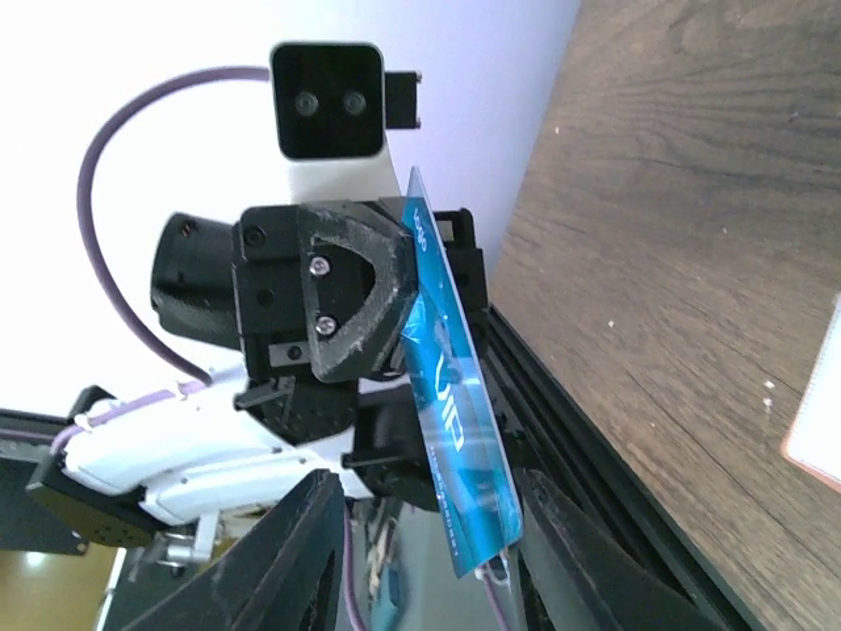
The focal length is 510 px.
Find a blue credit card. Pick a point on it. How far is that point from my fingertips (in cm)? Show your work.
Where the fingertips would meet: pixel (426, 500), depth ≈ 9.5 cm
Blue credit card: pixel (468, 463), depth ≈ 10.9 cm
Forward = object depth - fingertip depth = 10.9 - 9.5 = 1.4 cm
Right of the fingertips ≈ 0.9 cm
Down from the fingertips ≈ -0.3 cm
Distance = √(forward² + right² + down²) = √(1.4² + 0.9² + (-0.3)²) = 1.7 cm
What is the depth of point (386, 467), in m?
0.384
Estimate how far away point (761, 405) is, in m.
0.240
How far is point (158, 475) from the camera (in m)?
0.407
